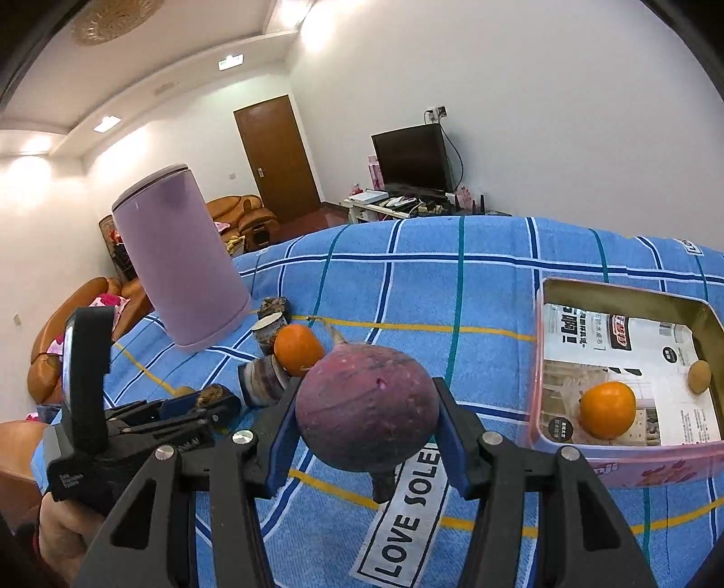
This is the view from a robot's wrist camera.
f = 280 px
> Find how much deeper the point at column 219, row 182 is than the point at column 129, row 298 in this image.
roughly 121 cm
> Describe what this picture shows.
A black gripper holds a round purple object over a blue plaid cloth, with a purple canister, orange fruit and an open box nearby, and a living room with a television in the background.
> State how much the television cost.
I can't tell what the television cost from the photo.
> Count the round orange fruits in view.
There are two round orange fruits in view.
